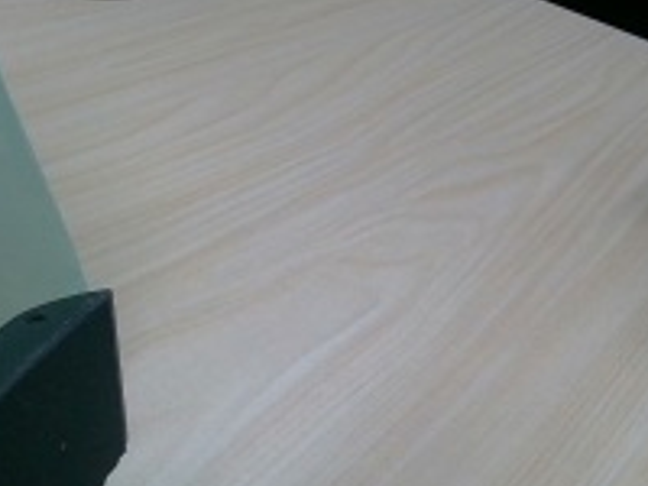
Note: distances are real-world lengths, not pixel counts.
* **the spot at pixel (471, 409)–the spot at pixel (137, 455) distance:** 9.5 cm
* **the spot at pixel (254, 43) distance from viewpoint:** 39.1 cm
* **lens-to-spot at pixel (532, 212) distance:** 29.0 cm
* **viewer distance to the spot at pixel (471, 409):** 20.5 cm
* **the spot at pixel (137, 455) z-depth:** 18.3 cm
